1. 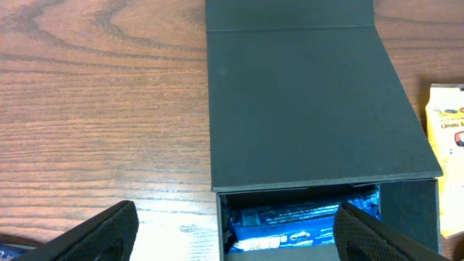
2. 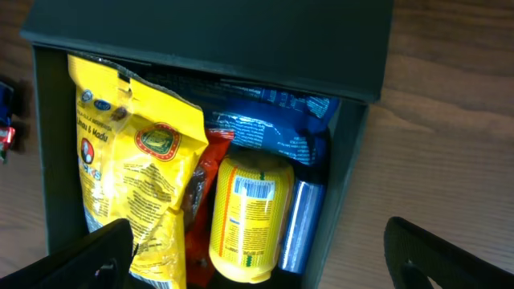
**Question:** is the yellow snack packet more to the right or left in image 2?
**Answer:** left

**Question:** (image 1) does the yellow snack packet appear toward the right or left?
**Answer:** right

